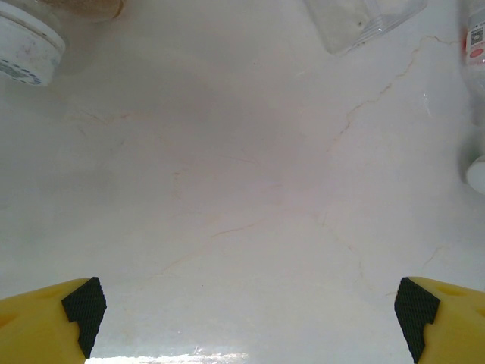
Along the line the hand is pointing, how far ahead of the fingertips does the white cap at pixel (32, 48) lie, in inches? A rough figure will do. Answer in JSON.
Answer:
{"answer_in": 2}
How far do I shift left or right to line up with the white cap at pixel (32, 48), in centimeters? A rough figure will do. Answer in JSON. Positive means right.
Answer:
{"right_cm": -8}
